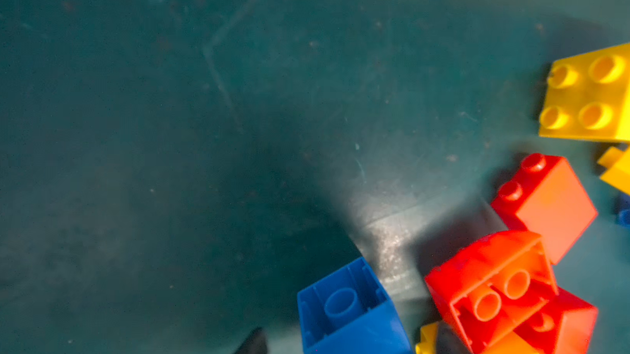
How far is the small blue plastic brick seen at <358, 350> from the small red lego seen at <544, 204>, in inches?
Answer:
3.8
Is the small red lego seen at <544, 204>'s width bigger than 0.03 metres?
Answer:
Yes
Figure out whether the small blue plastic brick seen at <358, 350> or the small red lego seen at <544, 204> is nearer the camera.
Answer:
small blue plastic brick
